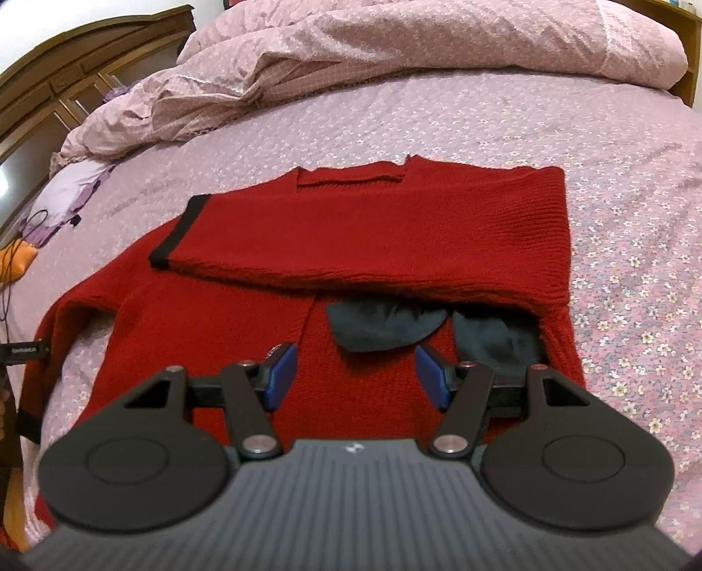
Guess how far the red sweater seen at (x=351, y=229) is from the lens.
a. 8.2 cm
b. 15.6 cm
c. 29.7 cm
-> c. 29.7 cm
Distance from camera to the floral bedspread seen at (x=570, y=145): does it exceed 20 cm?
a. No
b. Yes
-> b. Yes
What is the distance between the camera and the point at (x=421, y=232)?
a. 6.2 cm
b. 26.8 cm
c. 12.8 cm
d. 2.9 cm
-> b. 26.8 cm
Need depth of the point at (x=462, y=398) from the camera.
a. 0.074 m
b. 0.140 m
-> a. 0.074 m
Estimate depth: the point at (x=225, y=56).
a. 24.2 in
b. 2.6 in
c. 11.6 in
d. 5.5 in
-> a. 24.2 in
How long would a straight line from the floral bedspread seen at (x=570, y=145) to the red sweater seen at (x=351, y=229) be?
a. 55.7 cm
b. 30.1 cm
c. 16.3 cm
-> b. 30.1 cm
